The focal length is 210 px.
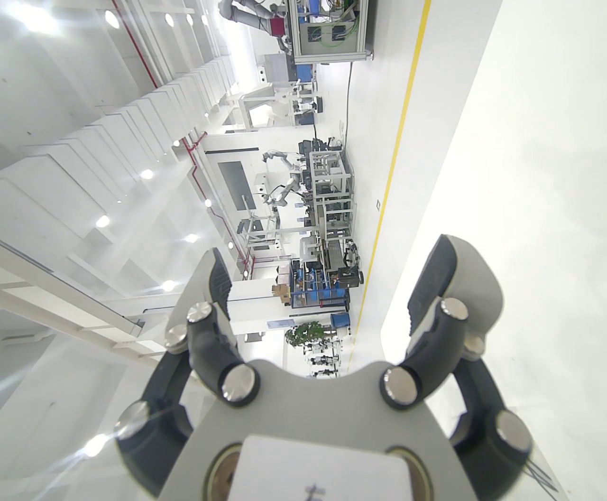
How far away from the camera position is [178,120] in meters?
6.29

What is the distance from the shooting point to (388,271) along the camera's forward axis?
2.72 metres

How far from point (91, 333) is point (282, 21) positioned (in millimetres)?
8357

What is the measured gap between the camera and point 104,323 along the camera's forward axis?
5.23 meters

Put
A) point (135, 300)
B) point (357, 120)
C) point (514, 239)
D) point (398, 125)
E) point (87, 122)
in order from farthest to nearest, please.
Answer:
point (135, 300) > point (87, 122) > point (357, 120) > point (398, 125) > point (514, 239)

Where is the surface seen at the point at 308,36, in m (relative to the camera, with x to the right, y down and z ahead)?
(-0.144, -2.236, 2.381)

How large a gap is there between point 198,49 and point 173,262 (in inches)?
303.72

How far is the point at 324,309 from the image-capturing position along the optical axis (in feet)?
20.70

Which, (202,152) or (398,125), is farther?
(202,152)

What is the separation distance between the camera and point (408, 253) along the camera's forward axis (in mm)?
2114

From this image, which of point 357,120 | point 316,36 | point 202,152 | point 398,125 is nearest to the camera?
point 398,125

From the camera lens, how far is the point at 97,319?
5.10 m

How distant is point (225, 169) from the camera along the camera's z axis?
8.71m

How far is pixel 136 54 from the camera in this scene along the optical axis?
595.9cm

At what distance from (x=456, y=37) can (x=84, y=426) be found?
1003.3 centimetres

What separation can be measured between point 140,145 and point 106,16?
326.5 cm

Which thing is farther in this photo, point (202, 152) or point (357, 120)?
point (202, 152)

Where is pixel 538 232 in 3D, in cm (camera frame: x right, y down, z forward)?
(21.7, -0.2, 21.2)

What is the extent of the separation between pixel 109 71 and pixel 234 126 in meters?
3.42

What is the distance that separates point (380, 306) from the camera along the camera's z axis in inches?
125.79

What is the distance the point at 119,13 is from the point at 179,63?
171.0 centimetres

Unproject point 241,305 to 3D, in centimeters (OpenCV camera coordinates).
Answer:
(-250.5, 221.0, 657.7)
